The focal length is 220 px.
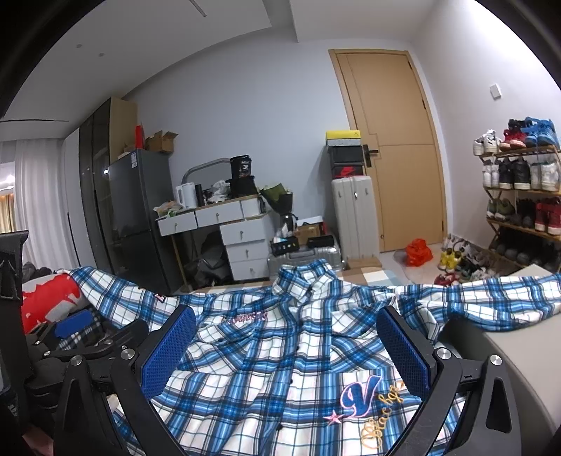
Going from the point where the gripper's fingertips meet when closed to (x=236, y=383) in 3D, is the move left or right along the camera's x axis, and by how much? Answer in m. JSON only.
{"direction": "left", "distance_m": 0.076}

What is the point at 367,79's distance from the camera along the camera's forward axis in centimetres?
139.4

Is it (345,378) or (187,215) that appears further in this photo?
(187,215)

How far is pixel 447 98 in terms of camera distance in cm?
110.2

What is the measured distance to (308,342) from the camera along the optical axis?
1.101 ft

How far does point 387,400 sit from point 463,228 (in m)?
1.832

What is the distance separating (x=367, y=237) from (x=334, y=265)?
32.1cm

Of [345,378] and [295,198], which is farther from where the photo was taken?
[295,198]

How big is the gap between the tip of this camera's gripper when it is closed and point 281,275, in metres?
0.398

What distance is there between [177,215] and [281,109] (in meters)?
1.189

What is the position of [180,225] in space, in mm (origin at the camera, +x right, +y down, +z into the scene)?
(-784, -132, 1452)

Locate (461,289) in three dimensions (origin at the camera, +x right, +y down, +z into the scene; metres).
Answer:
(0.334, 0.088, 0.310)

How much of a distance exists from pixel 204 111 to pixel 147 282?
5.380 ft

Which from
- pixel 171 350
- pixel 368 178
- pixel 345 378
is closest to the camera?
pixel 171 350

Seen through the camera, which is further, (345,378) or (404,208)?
(404,208)

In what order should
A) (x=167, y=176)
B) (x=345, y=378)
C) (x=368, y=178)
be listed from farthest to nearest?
(x=167, y=176)
(x=368, y=178)
(x=345, y=378)

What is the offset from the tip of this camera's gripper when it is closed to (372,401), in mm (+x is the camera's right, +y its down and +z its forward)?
(103, 157, 69)

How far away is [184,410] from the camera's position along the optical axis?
21.1 centimetres

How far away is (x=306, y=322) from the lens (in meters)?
0.384

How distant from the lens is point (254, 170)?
5.681 ft

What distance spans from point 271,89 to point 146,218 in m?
1.499

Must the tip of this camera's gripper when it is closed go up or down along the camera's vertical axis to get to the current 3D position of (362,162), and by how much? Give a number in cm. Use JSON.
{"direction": "up", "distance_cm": 57.0}

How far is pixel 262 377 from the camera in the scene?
27.3cm

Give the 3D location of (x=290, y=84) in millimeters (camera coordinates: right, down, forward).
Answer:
(27, -1362, 1496)

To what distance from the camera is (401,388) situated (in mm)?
202

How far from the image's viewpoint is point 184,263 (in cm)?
174.7

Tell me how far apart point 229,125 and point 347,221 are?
1291mm
